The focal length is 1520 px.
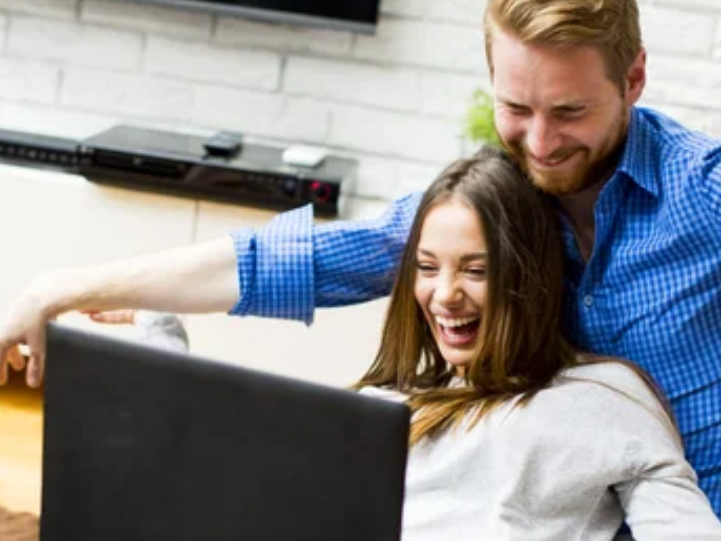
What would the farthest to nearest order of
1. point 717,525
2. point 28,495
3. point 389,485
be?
point 28,495
point 717,525
point 389,485

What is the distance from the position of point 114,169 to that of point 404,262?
1.31 m

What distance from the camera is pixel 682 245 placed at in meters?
1.73

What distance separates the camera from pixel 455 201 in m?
1.71

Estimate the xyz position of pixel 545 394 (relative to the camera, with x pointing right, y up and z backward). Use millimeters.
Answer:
(199, -134, -1640)

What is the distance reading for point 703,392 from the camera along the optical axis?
1.75m

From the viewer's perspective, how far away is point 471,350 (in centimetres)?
170

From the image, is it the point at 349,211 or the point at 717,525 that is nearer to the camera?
the point at 717,525

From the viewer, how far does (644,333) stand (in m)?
1.75

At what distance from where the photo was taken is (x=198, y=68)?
3250 millimetres

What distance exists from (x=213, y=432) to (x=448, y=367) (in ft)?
1.84

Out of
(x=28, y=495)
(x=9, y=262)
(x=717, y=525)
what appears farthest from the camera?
(x=9, y=262)

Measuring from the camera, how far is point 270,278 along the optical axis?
1.86 m

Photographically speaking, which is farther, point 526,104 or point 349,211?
point 349,211

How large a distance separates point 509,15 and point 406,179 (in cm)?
158

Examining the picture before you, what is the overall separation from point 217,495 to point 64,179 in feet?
5.93

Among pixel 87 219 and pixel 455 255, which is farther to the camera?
pixel 87 219

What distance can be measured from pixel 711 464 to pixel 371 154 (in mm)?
1606

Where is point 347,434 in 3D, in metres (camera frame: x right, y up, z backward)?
(-0.01, -0.13, -1.21)

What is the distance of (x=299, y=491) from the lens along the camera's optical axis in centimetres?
125

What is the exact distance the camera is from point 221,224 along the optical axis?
2.97m

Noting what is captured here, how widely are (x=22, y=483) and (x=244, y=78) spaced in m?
1.05

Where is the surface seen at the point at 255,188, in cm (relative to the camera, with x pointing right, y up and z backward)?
(-20, 16, -294)
